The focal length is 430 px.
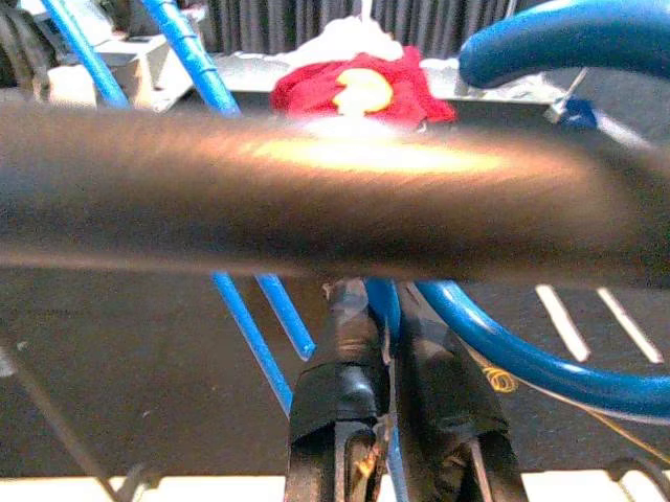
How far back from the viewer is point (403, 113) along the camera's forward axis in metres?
1.176

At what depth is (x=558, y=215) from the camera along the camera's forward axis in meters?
0.054

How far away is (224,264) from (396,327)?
0.109ft

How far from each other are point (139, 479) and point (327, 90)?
1082mm

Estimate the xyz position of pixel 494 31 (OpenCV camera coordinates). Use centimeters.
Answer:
(2.7, -3.6, 7.1)

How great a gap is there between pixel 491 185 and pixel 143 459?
1.010 m

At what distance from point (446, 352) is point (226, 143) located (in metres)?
0.048

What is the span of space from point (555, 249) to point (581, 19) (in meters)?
0.036

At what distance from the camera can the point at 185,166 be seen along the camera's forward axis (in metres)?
0.053

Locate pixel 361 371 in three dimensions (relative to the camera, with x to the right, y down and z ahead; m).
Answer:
(0.004, 0.020, 0.068)

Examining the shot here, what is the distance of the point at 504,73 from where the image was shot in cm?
7.4

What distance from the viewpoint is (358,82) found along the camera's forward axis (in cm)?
126.0

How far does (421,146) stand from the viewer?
0.054 metres

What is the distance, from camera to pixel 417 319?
0.075 meters

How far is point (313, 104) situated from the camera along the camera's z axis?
1.225 meters

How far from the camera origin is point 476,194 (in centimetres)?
5.3

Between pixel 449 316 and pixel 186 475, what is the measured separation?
949 mm

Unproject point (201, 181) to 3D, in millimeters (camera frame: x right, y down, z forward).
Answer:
(-17, -8, 53)
